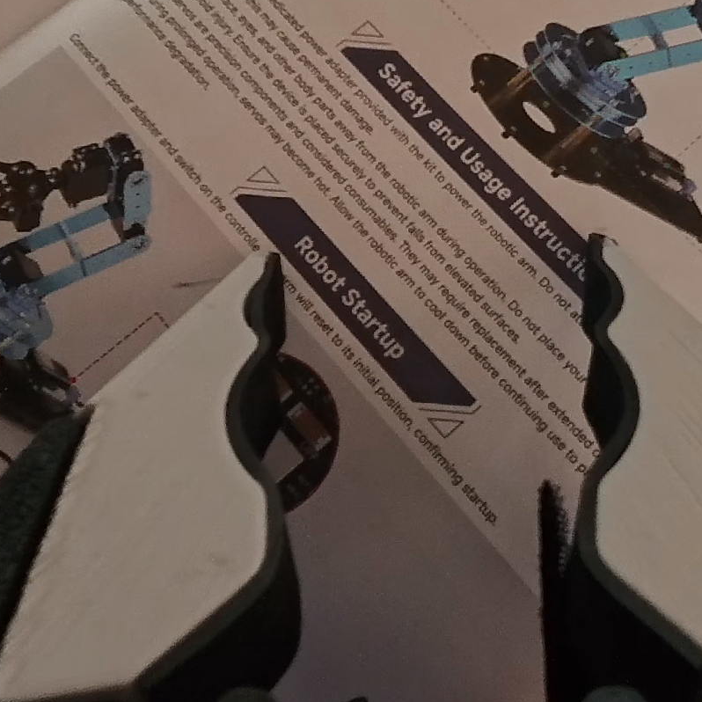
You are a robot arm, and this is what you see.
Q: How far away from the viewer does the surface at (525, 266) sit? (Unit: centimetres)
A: 15
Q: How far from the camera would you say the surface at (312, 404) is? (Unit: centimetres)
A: 15
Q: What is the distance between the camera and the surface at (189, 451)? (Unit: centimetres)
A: 9
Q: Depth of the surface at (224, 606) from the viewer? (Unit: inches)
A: 3
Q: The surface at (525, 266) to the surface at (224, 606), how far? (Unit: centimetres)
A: 10
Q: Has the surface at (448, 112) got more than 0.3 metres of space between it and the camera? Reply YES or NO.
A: NO
